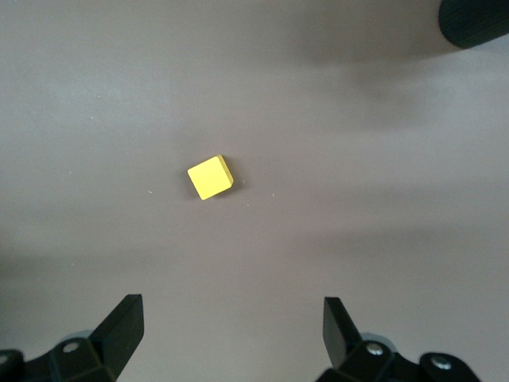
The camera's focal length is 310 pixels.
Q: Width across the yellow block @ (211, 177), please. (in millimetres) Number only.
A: 55
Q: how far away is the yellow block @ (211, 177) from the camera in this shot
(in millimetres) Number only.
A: 441
